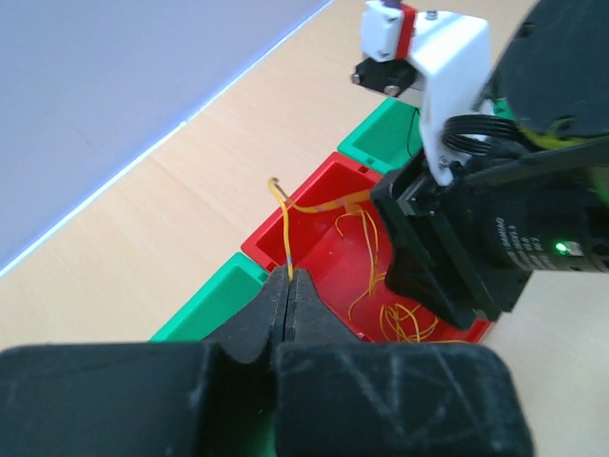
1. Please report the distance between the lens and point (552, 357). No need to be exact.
28 cm
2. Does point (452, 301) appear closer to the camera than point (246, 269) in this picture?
yes
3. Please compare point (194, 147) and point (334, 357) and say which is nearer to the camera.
point (334, 357)
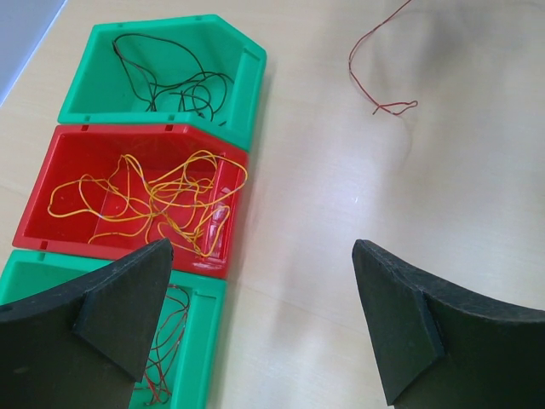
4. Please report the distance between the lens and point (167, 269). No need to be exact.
15 cm
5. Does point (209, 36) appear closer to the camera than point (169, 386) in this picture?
no
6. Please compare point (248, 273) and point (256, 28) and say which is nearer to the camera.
point (248, 273)
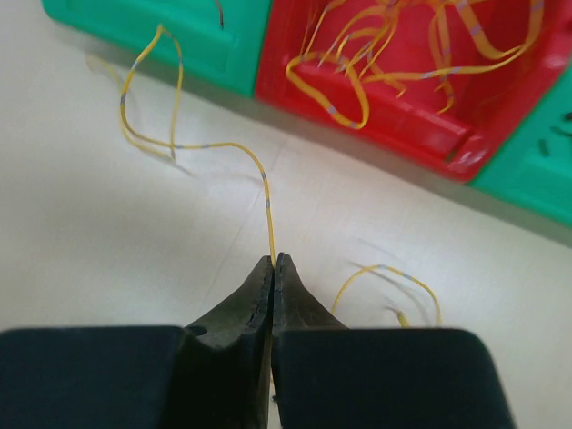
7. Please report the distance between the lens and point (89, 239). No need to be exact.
21 cm
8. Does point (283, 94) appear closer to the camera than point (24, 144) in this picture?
yes
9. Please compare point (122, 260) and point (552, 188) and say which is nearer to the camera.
point (552, 188)
